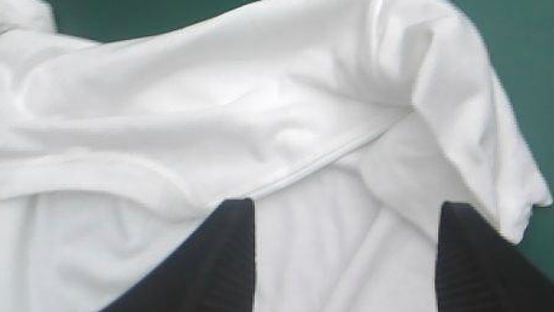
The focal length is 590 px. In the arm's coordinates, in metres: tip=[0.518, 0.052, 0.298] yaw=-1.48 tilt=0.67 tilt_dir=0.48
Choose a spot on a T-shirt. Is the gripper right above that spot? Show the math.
T-shirt: at (342, 104)
Spot straight below the gripper: (452, 243)
Error right in the picture ≈ -0.062 m
Error up in the picture ≈ 0.078 m
Picture right, in the arm's axes = (cos(yaw), sin(yaw)) = (cos(-1.48), sin(-1.48)) = (0.091, -0.996)
Picture up, in the arm's axes = (-sin(yaw), cos(yaw)) = (0.996, 0.091)
Move = error right × picture right + error up × picture up = -0.062 × (0.091, -0.996) + 0.078 × (0.996, 0.091) = (0.072, 0.069) m
New position = tip + move = (0.518, 0.052) + (0.072, 0.069) = (0.590, 0.121) m
Distance to move = √(0.072² + 0.069²) = 0.100 m
Lined up (within 0.02 m)? 0.100 ≥ 0.02, so no
